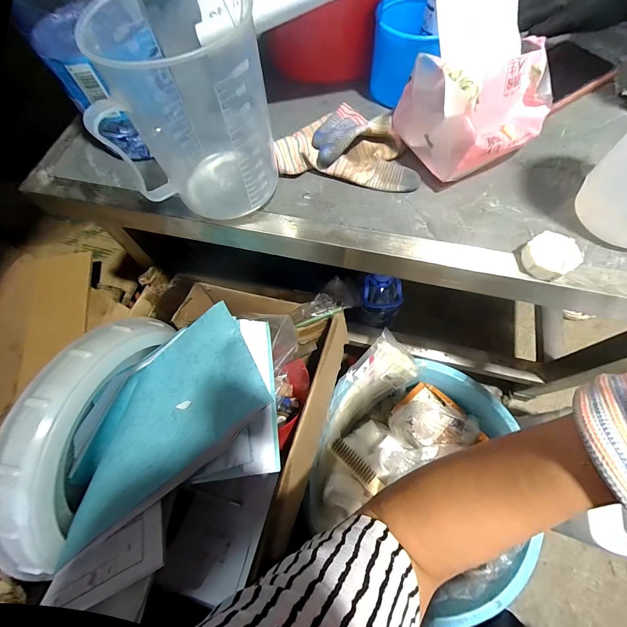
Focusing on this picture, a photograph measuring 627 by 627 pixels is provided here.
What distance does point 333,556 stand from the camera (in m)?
0.219

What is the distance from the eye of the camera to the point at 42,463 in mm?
336

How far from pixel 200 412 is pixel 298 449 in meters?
0.130

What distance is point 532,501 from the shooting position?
7.24 inches

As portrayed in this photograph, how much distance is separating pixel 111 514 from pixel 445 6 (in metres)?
0.564

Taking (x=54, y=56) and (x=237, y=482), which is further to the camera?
(x=237, y=482)

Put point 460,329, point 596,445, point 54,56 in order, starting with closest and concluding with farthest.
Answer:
1. point 596,445
2. point 54,56
3. point 460,329

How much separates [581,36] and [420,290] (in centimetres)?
43.0

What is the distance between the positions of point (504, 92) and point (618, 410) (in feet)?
0.889

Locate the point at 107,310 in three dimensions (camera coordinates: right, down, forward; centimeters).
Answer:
(-37.7, -0.6, 57.0)

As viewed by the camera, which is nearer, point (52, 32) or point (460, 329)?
point (52, 32)

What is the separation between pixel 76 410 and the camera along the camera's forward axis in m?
0.359

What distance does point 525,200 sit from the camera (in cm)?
29.9

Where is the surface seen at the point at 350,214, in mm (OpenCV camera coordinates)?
(37, -98, 307)

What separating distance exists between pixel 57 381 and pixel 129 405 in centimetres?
10.8

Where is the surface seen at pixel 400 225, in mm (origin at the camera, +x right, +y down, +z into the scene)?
(84, -85, 299)

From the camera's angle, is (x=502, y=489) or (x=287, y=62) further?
(x=287, y=62)

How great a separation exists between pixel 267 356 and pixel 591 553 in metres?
0.672

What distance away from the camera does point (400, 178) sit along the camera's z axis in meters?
0.313

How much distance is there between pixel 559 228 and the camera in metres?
0.284

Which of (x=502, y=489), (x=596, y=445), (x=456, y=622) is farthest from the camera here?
(x=456, y=622)

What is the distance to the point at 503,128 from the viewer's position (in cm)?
28.9

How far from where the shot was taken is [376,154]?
0.320 meters
